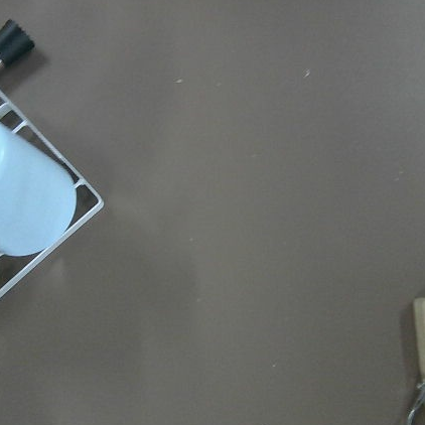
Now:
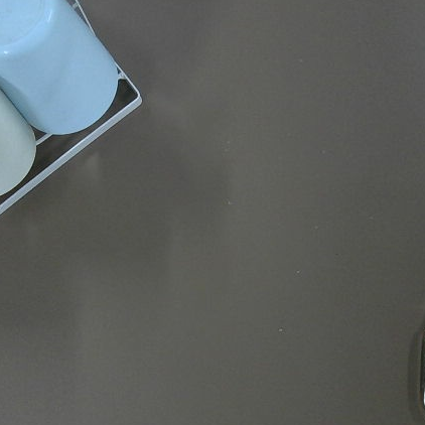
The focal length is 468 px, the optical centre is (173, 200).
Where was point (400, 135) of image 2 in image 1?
[358, 220]
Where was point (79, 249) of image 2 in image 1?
[49, 359]
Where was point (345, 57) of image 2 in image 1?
[298, 148]
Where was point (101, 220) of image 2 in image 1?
[70, 327]
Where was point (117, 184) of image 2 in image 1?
[85, 289]
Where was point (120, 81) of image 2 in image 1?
[80, 187]
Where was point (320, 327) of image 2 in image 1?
[300, 423]
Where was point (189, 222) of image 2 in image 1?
[160, 322]
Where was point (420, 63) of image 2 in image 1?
[369, 149]
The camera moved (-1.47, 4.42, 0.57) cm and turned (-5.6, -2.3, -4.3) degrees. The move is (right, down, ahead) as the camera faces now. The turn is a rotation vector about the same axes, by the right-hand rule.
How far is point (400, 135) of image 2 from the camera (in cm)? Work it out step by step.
Same point in image 1: (358, 220)
Lens distortion: small
Corrected for the turn = (358, 220) rotated by (5.6, 2.3, 4.3) degrees = (380, 189)
Disparity in y = 189 - 135 = 54 px
Pixels from centre = 189 - 200 = -11 px
Depth = (focal length * move down - pixels from centre * move ahead) / disparity = (468 * 4.42 - (-11) * 0.57) / 54 = (2068.56 - (-6.27)) / 54 = 2074.83 / 54 = 38.4 cm
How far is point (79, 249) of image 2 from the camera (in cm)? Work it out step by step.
Same point in image 1: (49, 359)
Lens distortion: small
Corrected for the turn = (49, 359) rotated by (5.6, 2.3, 4.3) degrees = (62, 300)
Disparity in y = 300 - 249 = 51 px
Pixels from centre = 300 - 200 = 100 px
Depth = (focal length * move down - pixels from centre * move ahead) / disparity = (468 * 4.42 - 100 * 0.57) / 51 = (2068.56 - 57) / 51 = 2011.56 / 51 = 39.4 cm
